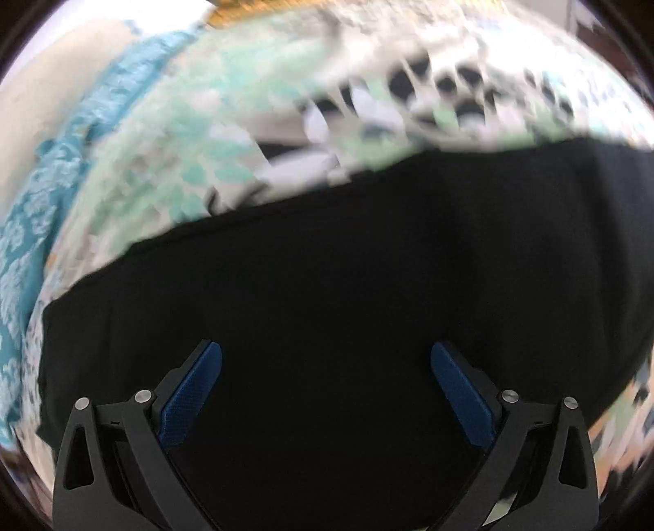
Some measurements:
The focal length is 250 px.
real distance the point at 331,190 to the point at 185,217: 112mm.
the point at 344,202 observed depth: 128mm.
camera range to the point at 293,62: 218mm.
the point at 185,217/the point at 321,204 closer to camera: The point at 321,204.
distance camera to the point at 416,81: 159mm.
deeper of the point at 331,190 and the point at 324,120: The point at 324,120.
